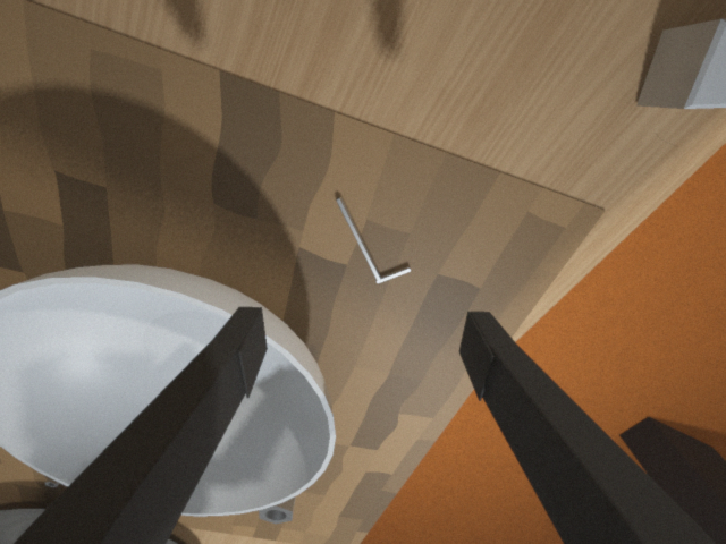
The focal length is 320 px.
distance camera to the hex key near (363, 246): 18.2cm
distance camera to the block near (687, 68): 12.4cm
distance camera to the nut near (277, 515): 32.0cm
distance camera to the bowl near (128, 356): 22.3cm
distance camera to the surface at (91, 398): 22.0cm
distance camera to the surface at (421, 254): 18.8cm
